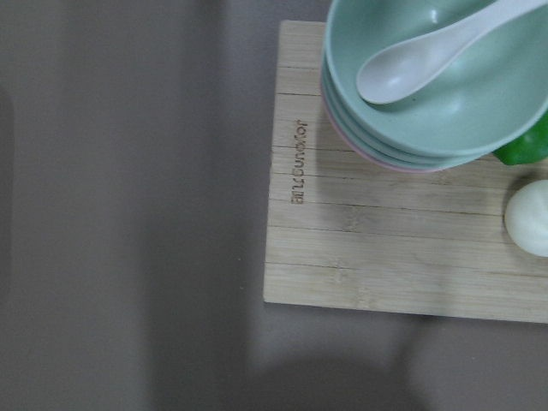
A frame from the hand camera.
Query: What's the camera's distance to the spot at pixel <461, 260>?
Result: 32.9 centimeters
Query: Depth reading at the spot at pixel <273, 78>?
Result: 34.8 centimeters
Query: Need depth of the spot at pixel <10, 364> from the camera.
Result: 35.7 centimeters
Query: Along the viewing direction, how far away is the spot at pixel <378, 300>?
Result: 33.1 centimeters
